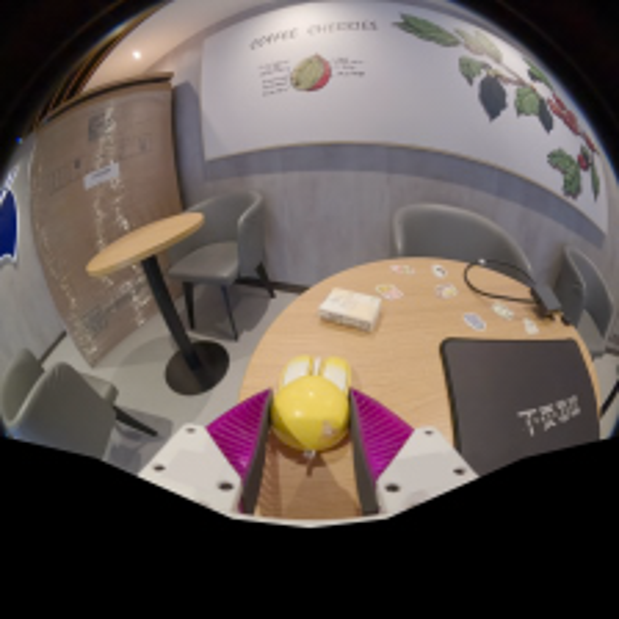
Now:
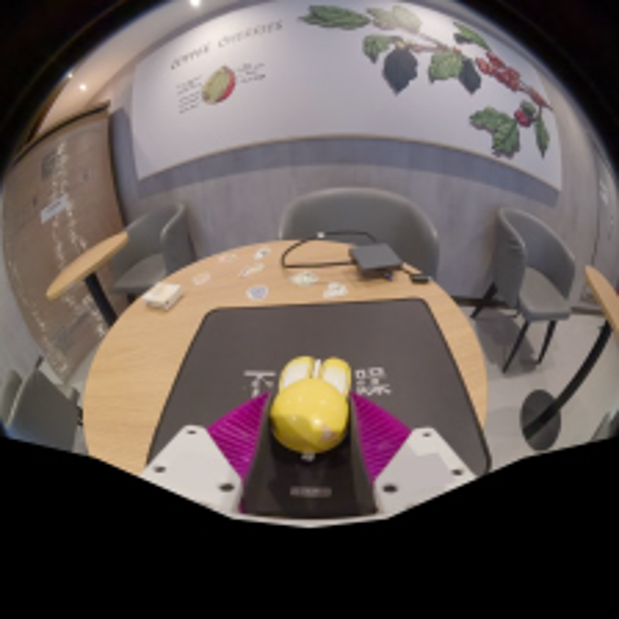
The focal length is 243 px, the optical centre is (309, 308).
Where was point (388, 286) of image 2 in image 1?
[554, 325]
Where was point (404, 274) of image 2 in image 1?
[558, 316]
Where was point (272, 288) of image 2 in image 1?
[484, 318]
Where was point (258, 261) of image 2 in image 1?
[444, 280]
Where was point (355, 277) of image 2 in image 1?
[534, 315]
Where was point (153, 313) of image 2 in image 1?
[341, 332]
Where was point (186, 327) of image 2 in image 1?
[422, 360]
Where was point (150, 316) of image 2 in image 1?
[341, 336]
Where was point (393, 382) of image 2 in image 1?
[580, 407]
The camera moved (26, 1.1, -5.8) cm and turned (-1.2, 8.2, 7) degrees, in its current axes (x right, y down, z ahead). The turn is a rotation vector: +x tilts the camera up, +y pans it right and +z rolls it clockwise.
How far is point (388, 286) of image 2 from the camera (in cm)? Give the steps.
Same point in image 1: (554, 325)
Lens distortion: too large to triangulate
Depth by eye: about 34.6 cm
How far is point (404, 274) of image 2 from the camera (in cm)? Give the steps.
Same point in image 1: (558, 316)
Lens distortion: too large to triangulate
Depth by eye: about 36.9 cm
